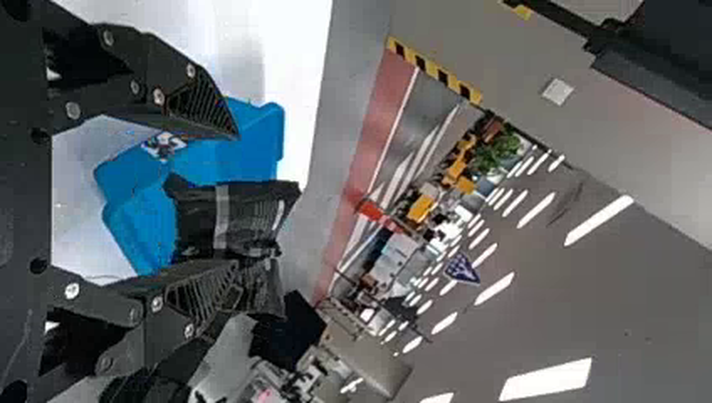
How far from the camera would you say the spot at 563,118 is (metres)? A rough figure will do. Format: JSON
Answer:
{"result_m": 2.19}
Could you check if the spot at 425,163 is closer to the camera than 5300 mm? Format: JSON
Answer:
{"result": false}
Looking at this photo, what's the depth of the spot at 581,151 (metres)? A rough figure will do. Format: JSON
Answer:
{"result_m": 2.24}
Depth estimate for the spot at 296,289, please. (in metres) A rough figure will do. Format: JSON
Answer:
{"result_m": 5.38}
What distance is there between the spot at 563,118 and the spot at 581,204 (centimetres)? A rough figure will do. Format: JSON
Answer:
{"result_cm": 375}
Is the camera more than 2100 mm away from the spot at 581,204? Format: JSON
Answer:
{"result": true}
